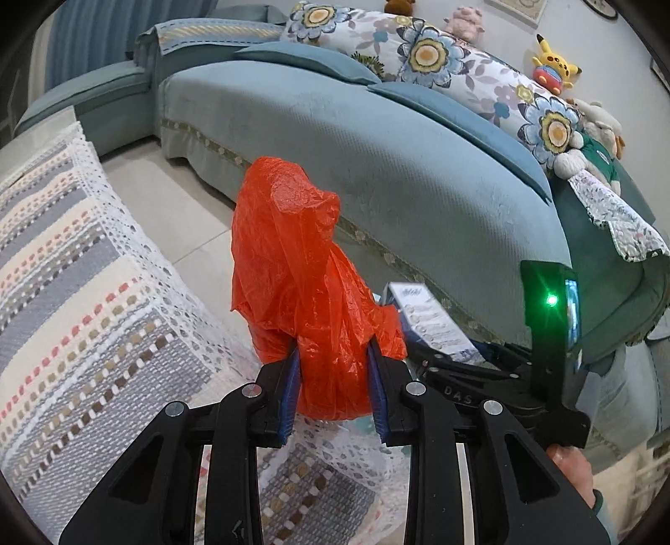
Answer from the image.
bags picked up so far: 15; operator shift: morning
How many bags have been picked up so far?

15 bags

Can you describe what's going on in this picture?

A black two-jawed gripper is around a crumpled red plastic bag in what looks like a living room. A striped, lace-edged cloth covers a surface on the left, and behind it is a blue-green sofa with floral cushions and soft toys. A hand is partly visible at the lower right, near a black device with a green light.

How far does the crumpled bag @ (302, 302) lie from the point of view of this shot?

10.7 centimetres.

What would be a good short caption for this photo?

Gripper with a red plastic bag

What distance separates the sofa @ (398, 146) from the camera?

44.0 centimetres.

